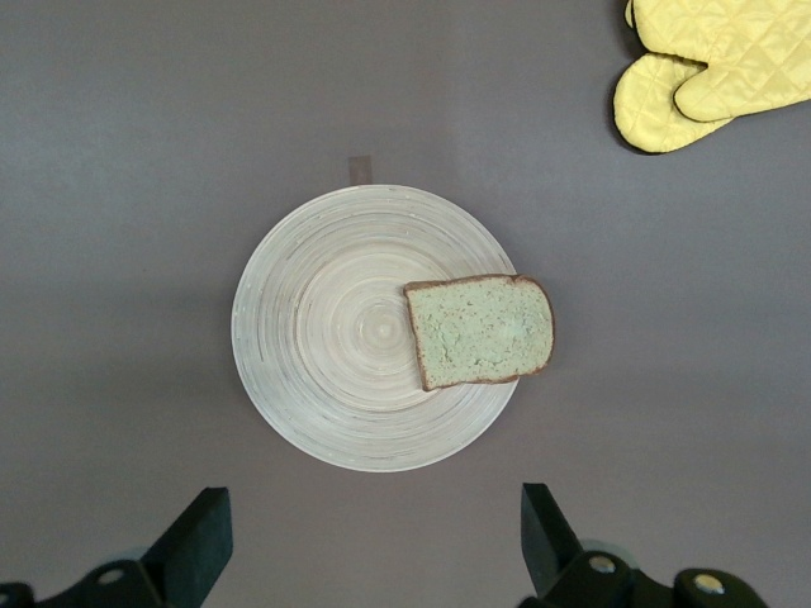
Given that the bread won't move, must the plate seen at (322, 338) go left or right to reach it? right
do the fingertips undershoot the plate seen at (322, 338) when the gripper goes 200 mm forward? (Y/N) Y
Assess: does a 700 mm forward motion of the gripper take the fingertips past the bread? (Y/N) Y
